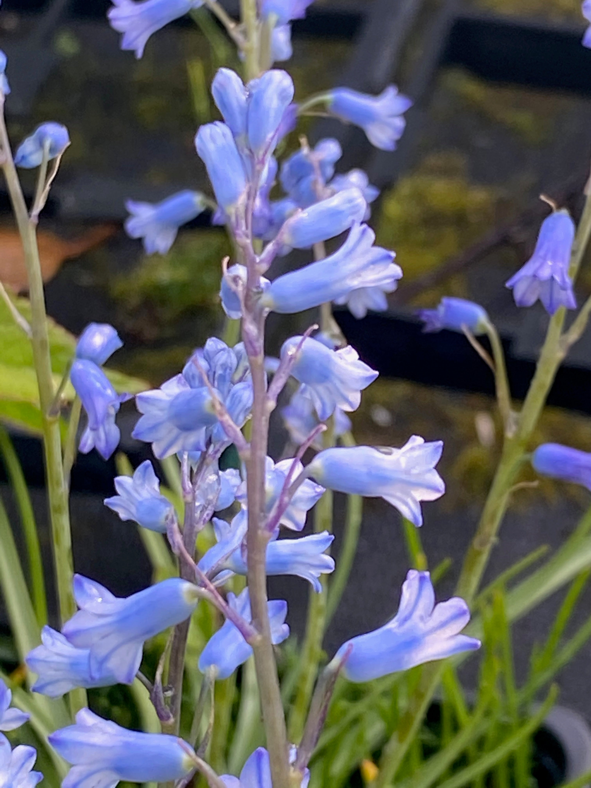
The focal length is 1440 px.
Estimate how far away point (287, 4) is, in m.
0.233
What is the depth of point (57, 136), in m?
0.209
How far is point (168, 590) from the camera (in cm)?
15.4
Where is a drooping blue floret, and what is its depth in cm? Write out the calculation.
Position in the image: (409, 633)
Edges: (343, 671), (466, 603)
Apparent size = sqrt((466 - 343)**2 + (671 - 603)**2) = 141 px
Actual size ~ 1.6 cm
Depth = focal length * actual size / apparent size = 1440 * 1.6 / 141 = 16.3 cm
